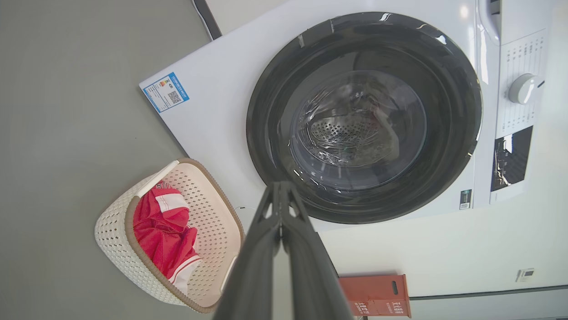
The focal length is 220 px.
Camera-to-spot at (456,80) range?

Around 17.7 inches.

What's the z-distance of the spot at (204,281) from the camera?

The spot at (204,281) sits about 21.0 inches away.

So how far is the spot at (456,80) from the spot at (204,281)?

They're about 28.3 inches apart.

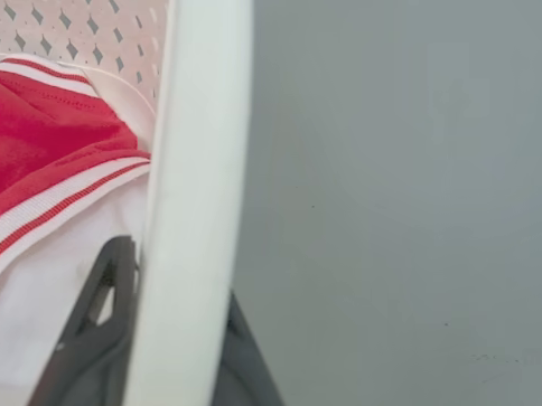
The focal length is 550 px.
Camera-to-spot at (349,217) range?

Around 8.9 inches.

What's the z-distance of the spot at (449,355) from the camera?

The spot at (449,355) sits about 8.6 inches away.

So how far is the spot at (449,355) from the spot at (411,309)?

They're about 0.8 inches apart.

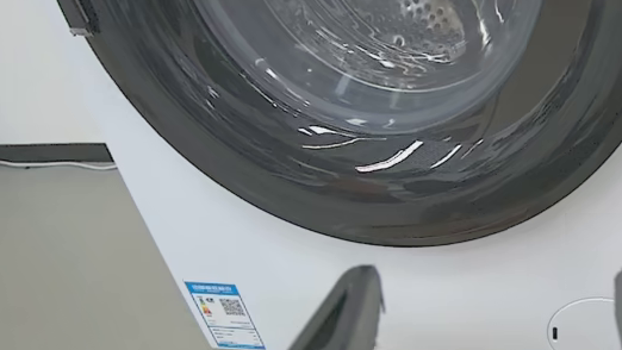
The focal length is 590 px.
Camera-to-spot at (476,50) range?

Around 20.0 inches.

What's the z-distance of the spot at (116,22) from the camera?

The spot at (116,22) sits about 23.5 inches away.

So how far is the spot at (116,22) from the spot at (22,148)?

They're about 50.5 inches apart.

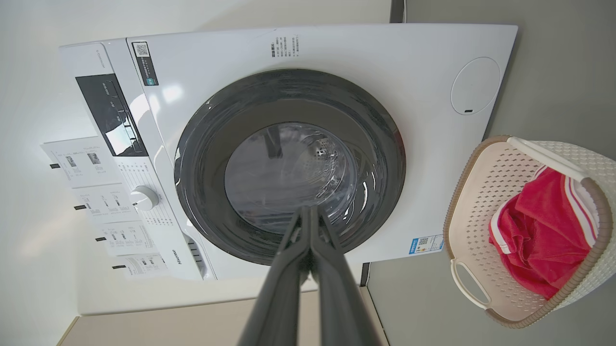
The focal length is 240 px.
Camera-to-spot at (559,286) range?

Around 13.1 inches.

What's the z-distance of the spot at (454,241) from the camera?

The spot at (454,241) sits about 20.7 inches away.

So how far is the spot at (481,253) from the spot at (559,286)?

They're about 6.9 inches apart.

